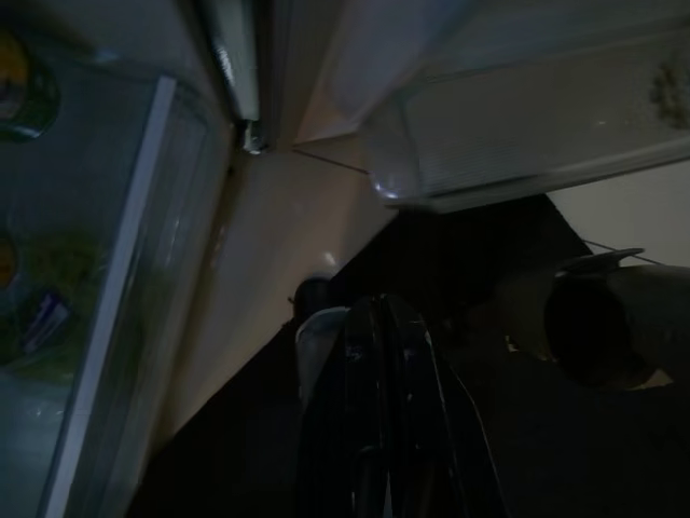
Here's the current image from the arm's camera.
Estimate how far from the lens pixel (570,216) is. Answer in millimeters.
About 721 mm

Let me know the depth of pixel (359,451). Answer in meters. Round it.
About 0.06 m

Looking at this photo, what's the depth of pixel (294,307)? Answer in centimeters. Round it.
About 67 cm

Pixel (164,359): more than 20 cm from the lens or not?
Yes

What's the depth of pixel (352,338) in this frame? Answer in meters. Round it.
About 0.08 m

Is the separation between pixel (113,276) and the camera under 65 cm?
Yes

